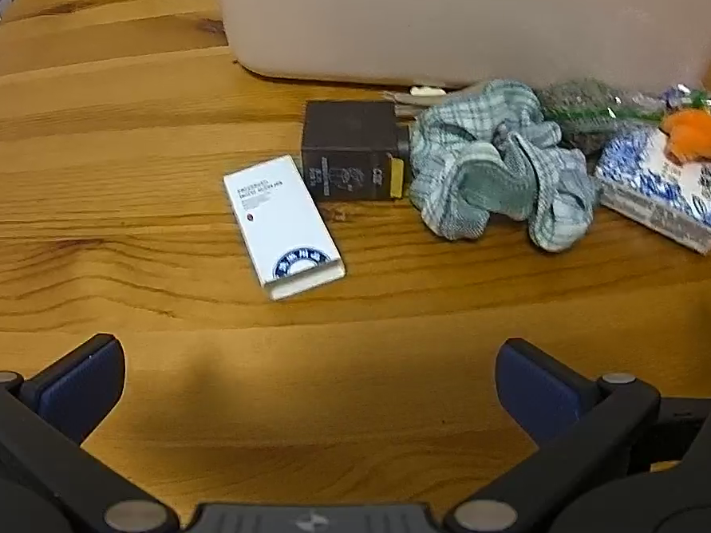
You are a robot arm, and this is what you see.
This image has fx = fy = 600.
Q: To move the orange plush carrot farther from the frame's centre, would a left or right pan of the camera help?
A: left
Q: In a Ken Burns effect going from the green checked scrunchie to the blue-patterned tissue pack, does the view drift left or right?
A: right
Q: A mislabeled point sits on the green checked scrunchie although it was supposed to mark the orange plush carrot. Is the mistake an offset to the left or right?
A: left
Q: Suppose a half-photo thumbnail must include the blue-patterned tissue pack. Which half, right or left, should it show?
A: right
